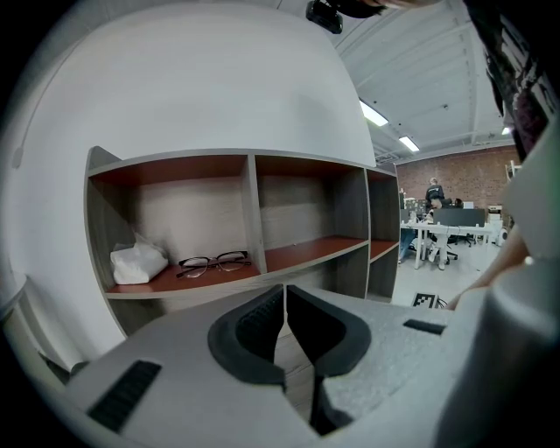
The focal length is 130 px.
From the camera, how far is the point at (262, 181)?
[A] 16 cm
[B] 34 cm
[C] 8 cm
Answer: B
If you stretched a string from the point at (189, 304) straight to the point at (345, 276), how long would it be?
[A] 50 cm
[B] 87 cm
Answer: A
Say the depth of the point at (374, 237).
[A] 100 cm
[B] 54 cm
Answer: B
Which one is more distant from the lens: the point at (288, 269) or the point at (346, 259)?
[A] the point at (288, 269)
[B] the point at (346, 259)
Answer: B
